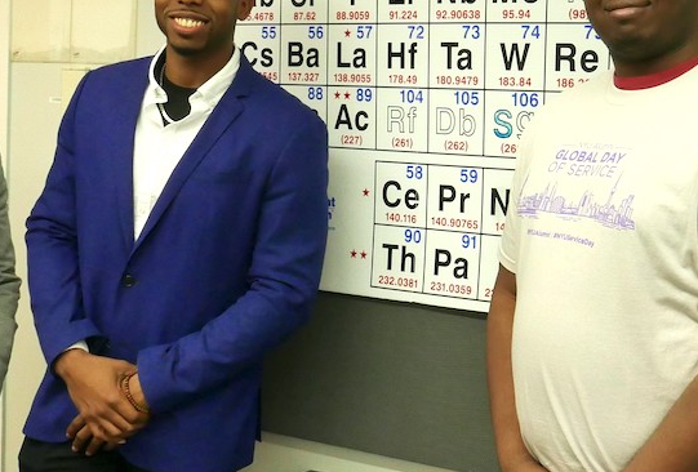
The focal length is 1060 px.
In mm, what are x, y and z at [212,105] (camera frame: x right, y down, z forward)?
(-266, -259, 2112)

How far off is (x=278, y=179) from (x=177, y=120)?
0.24m

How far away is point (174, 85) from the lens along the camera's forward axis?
215 centimetres

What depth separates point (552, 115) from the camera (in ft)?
5.36

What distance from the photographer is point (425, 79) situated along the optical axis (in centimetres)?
219

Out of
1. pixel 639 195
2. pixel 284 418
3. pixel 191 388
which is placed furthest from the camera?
pixel 284 418

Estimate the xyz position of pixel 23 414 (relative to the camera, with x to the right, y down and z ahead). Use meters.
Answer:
(-0.85, 0.47, 2.97)

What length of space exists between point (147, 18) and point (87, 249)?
0.73 metres

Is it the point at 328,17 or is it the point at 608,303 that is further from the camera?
the point at 328,17

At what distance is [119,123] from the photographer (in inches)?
84.4

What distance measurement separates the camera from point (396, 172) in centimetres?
225

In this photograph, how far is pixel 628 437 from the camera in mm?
1447

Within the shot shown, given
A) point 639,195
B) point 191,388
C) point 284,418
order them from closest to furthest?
point 639,195
point 191,388
point 284,418

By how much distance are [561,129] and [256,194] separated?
2.30ft

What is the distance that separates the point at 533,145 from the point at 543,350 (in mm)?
332

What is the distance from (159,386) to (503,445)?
0.69 m

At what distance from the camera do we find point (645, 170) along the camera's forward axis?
142 centimetres

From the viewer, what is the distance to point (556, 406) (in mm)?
1511

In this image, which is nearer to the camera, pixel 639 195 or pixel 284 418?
pixel 639 195

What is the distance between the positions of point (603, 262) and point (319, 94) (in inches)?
41.9

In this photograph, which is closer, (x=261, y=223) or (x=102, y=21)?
(x=261, y=223)

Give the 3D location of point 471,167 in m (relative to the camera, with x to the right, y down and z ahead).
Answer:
(0.25, -0.14, 2.13)

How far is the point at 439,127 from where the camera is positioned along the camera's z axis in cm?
217
